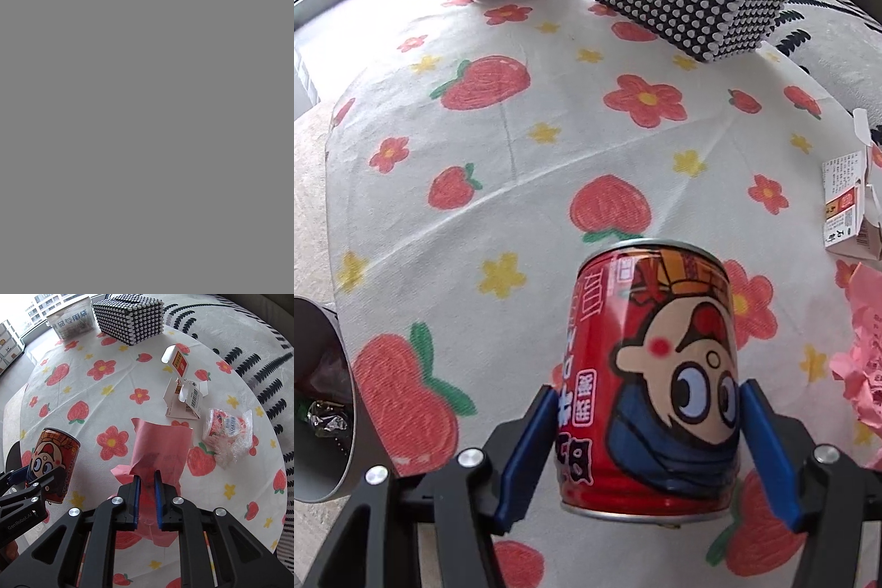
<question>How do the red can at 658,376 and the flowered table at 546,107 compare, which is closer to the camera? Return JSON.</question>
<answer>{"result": "red can"}</answer>
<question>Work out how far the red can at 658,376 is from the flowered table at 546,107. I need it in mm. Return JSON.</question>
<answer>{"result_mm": 221}</answer>
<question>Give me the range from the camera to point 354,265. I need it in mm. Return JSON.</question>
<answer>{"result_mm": 182}</answer>
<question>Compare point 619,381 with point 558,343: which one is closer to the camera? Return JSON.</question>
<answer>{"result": "point 619,381"}</answer>
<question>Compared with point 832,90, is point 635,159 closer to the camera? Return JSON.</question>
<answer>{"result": true}</answer>
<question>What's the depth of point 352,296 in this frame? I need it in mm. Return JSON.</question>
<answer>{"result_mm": 176}</answer>
